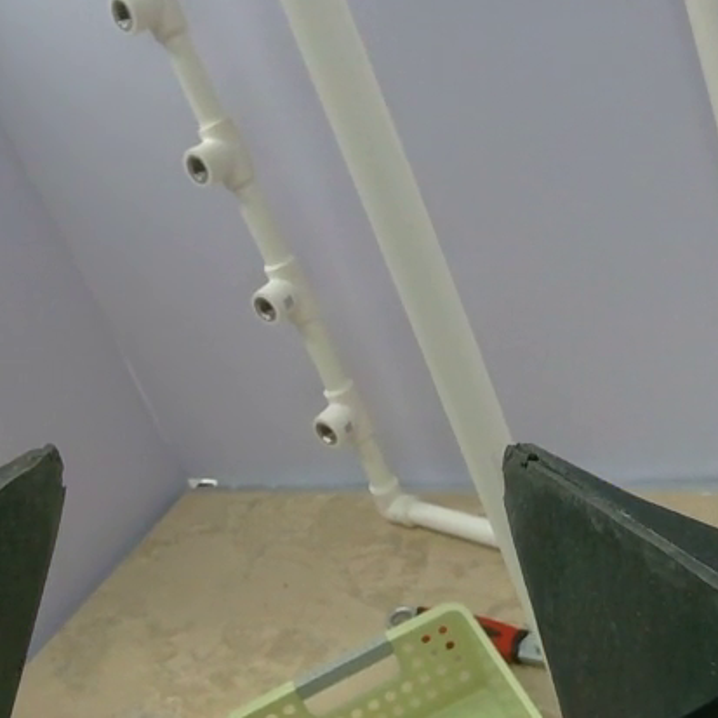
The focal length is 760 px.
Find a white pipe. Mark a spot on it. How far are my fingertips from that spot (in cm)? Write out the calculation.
Where the fingertips would meet: at (282, 445), depth ≈ 14.8 cm
White pipe: at (362, 145), depth ≈ 31.3 cm
Ahead = object depth - fingertip depth = 31.3 - 14.8 = 16.5 cm
Right of the fingertips ≈ 3.1 cm
Down from the fingertips ≈ -9.5 cm
Distance = √(ahead² + right² + down²) = √(16.5² + 3.1² + (-9.5)²) = 19.3 cm
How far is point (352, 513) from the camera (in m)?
0.89
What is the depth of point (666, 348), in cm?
67.8
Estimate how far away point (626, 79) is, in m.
0.59
